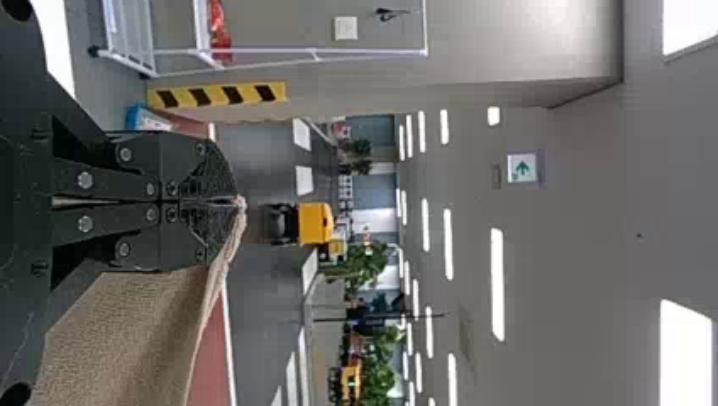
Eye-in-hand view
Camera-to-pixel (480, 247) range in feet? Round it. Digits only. 16
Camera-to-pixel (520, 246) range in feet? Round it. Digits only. 12
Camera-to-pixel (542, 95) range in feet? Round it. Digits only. 8
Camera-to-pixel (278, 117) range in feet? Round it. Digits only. 9
